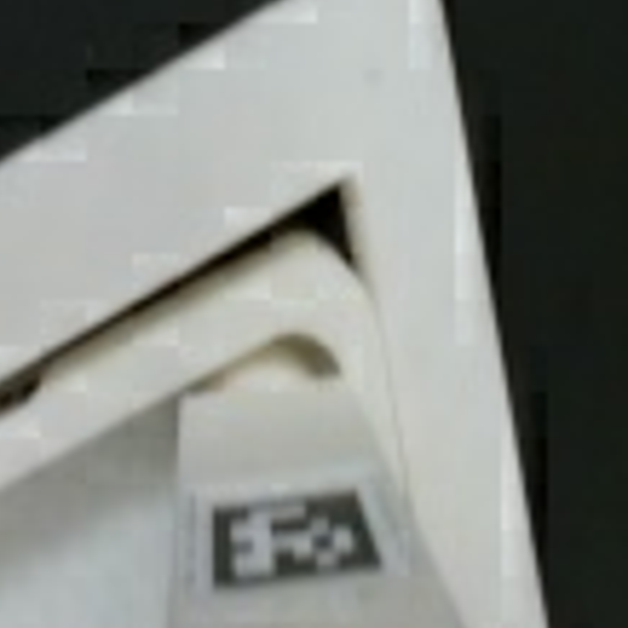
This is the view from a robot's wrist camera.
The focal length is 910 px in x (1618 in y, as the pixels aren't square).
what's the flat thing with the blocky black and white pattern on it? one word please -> marker
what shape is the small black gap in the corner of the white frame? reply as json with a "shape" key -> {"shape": "triangular"}
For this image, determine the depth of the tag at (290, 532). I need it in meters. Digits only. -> 0.12
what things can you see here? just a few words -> white frame, rounded inner rim, black and white marker, dark background
